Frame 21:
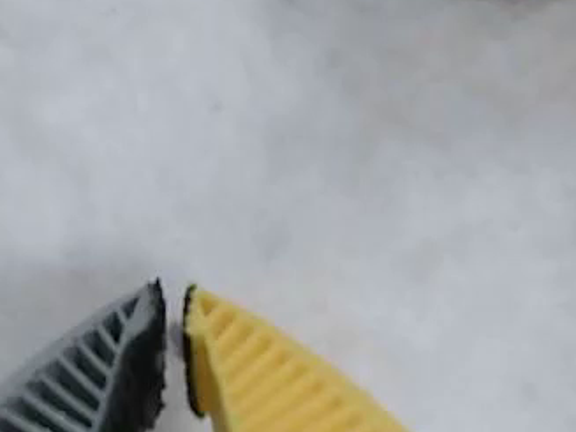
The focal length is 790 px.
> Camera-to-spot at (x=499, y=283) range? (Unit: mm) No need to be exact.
Estimated at 151 mm.
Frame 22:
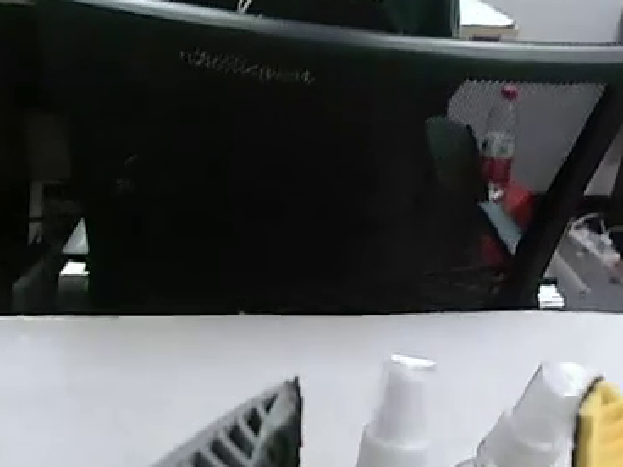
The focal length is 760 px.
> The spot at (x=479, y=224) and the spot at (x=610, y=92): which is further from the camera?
The spot at (x=479, y=224) lies farther out.
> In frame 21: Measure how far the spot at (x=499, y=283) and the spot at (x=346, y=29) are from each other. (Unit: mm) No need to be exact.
I get 56 mm.
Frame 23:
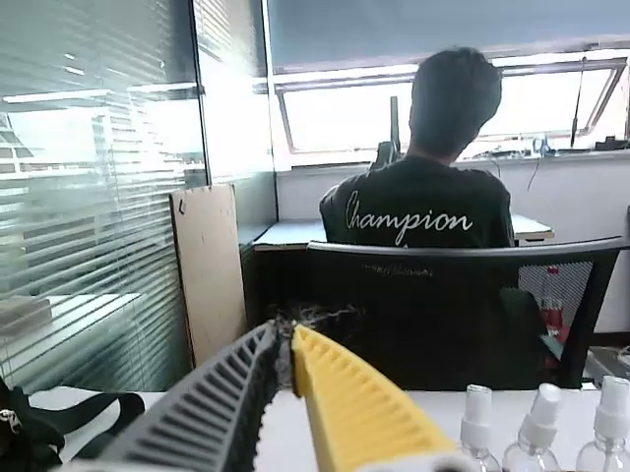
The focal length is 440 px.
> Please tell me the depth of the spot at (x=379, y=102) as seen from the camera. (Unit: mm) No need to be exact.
Maybe 1926 mm.
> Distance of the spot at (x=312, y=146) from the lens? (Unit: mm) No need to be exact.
The spot at (x=312, y=146) sits about 2004 mm away.
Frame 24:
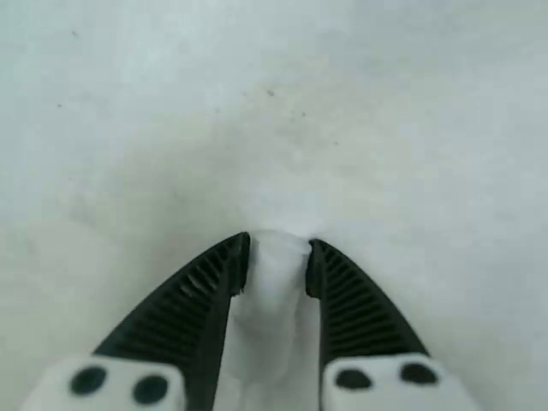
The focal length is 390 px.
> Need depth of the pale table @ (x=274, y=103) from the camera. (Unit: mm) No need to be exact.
The pale table @ (x=274, y=103) sits about 124 mm away.
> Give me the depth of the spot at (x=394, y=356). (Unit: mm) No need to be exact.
Roughly 85 mm.
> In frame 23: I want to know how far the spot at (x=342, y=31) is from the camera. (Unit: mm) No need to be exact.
Roughly 1838 mm from the viewpoint.
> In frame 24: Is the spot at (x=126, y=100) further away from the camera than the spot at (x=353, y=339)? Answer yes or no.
yes
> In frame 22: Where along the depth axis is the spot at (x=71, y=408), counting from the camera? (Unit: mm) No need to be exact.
That's 441 mm.
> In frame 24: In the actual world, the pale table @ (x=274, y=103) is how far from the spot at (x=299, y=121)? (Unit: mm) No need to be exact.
My estimate is 10 mm.
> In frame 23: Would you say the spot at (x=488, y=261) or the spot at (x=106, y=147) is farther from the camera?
That would be the spot at (x=106, y=147).
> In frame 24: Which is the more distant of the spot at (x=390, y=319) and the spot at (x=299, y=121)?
It's the spot at (x=299, y=121).
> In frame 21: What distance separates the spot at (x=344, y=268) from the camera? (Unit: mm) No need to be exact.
I'd estimate 153 mm.
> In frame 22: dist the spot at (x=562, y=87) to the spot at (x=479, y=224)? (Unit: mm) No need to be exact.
That's roughly 145 mm.
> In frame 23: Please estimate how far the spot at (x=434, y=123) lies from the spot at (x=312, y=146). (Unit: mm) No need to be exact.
Close to 1184 mm.
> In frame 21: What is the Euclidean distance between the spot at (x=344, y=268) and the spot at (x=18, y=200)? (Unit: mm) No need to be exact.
approx 67 mm
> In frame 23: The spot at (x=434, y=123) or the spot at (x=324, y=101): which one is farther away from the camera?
the spot at (x=324, y=101)
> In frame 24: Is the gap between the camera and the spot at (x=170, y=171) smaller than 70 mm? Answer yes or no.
no
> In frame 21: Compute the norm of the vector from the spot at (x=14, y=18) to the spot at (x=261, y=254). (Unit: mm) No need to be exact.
That's roughly 72 mm.
